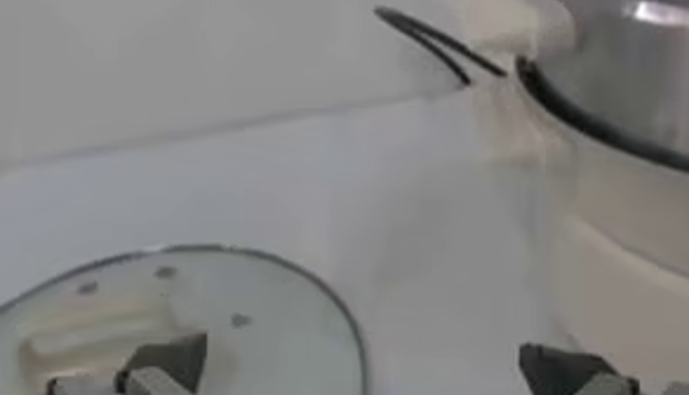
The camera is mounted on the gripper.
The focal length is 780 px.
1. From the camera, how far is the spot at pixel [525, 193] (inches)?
22.6in
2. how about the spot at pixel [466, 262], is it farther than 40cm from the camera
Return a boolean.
true
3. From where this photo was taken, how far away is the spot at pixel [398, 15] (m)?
0.668m
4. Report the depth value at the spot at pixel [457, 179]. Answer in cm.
60.2cm
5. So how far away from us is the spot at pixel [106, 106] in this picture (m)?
0.697m
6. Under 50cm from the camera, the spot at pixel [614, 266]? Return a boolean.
true
